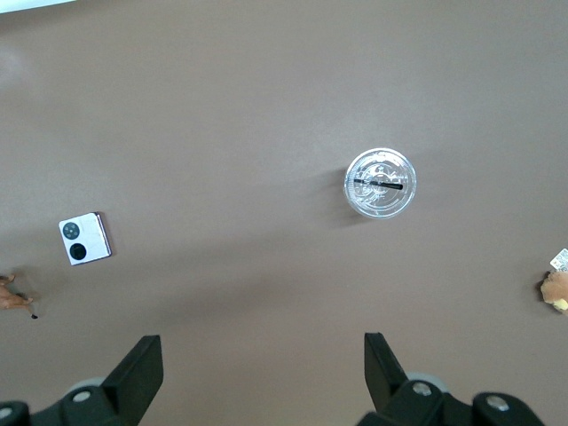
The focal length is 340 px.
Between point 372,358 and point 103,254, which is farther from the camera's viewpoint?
point 103,254

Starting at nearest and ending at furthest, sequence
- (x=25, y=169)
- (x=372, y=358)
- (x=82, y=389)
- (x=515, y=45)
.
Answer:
(x=82, y=389)
(x=372, y=358)
(x=515, y=45)
(x=25, y=169)

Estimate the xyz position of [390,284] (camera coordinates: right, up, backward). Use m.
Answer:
(0.190, -0.127, -0.624)

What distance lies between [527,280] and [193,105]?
67.6cm

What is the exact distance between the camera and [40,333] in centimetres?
66.6

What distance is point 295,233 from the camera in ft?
2.04

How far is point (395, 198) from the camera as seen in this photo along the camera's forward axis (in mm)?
529

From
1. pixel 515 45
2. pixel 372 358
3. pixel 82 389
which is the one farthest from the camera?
pixel 515 45

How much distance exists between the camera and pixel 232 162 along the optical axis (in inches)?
24.25

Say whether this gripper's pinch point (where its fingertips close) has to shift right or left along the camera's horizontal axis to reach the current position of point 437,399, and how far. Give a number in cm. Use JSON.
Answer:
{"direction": "right", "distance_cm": 5.5}

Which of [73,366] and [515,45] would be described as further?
[73,366]

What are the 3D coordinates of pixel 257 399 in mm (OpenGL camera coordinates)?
(-55, -358, -658)

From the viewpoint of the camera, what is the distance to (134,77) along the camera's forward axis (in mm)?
609

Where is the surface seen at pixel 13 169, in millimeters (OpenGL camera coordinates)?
(-510, 83, -637)

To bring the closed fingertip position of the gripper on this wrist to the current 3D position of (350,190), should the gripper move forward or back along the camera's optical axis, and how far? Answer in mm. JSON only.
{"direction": "forward", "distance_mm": 380}

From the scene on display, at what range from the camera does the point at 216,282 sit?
0.64 m

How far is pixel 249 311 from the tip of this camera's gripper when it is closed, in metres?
0.50

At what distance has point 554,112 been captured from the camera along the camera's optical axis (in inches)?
22.81

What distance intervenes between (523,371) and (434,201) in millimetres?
360

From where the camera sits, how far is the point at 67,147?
62.8cm

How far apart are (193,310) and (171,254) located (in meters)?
0.11

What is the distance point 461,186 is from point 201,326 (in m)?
0.54

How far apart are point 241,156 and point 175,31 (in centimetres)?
24.7

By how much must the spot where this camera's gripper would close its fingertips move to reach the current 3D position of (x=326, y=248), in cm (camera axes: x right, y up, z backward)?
(8.3, -0.1, -45.9)

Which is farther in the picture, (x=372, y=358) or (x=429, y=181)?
(x=429, y=181)

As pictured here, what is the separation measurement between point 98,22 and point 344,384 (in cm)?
79.8

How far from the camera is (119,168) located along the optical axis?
62.7 centimetres
